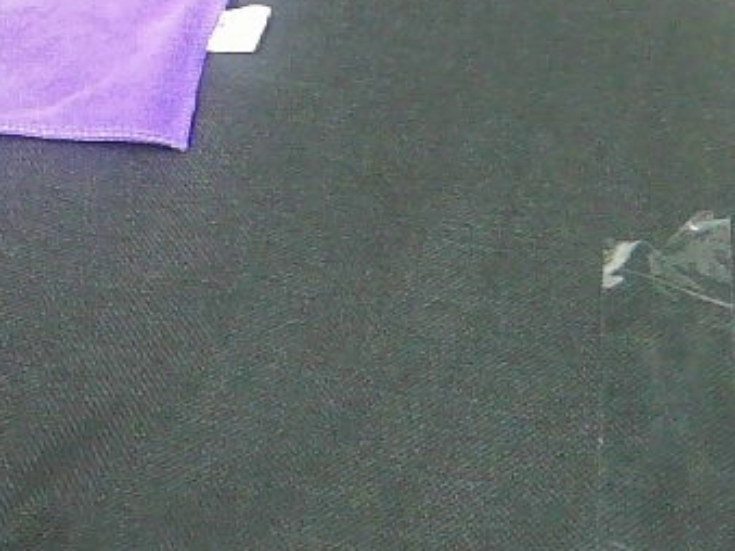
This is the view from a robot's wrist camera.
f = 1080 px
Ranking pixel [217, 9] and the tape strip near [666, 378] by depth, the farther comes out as pixel [217, 9].
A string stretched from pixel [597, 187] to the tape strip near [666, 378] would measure 7.8 cm.
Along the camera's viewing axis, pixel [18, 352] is 36.9 cm out.
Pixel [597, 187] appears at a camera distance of 40.0 cm.
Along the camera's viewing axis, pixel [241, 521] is 34.1 cm out.
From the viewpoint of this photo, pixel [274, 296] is 37.8 cm away.
